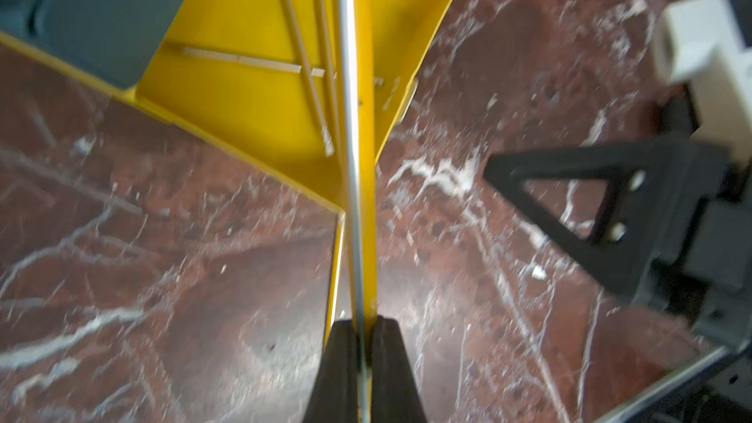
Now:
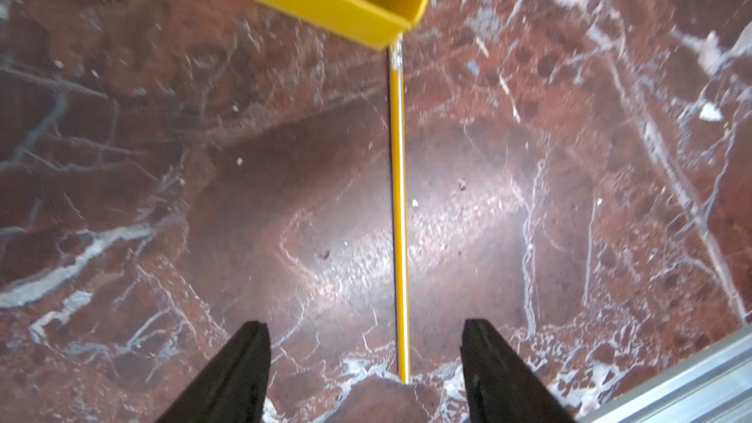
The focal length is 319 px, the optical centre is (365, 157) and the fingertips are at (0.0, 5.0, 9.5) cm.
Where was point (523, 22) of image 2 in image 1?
[424, 200]
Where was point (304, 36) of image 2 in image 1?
[285, 191]
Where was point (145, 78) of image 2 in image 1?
[172, 203]
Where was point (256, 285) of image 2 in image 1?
[213, 368]
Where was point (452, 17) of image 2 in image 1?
[381, 191]
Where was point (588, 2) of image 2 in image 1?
[464, 194]
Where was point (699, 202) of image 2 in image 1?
[534, 334]
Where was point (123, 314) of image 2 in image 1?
[99, 383]
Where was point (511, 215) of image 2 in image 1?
[408, 330]
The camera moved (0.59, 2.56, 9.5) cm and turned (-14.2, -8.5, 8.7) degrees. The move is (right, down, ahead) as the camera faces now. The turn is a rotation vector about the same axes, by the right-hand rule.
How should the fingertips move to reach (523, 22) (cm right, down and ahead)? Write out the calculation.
Same point in image 1: (424, 200)
Lens distortion: small, but non-square pixels can throw off triangulation
Depth by eye ≈ 17.7 cm
Right of the camera ≈ 8.8 cm
Down from the camera ≈ -7.0 cm
Offset = (right, down, depth) - fingertips = (8.8, -7.0, 17.7) - (0.0, 5.0, 9.5) = (8.8, -12.0, 8.2) cm
Between the fingers? no
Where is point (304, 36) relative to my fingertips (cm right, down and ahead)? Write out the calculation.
Same point in image 1: (285, 191)
Lens distortion: small, but non-square pixels can throw off triangulation
Depth by eye ≈ 16.3 cm
Right of the camera ≈ -3.1 cm
Down from the camera ≈ -5.8 cm
Offset = (right, down, depth) - fingertips = (-3.1, -5.8, 16.3) - (0.0, 5.0, 9.5) = (-3.1, -10.8, 6.8) cm
Between the fingers? no
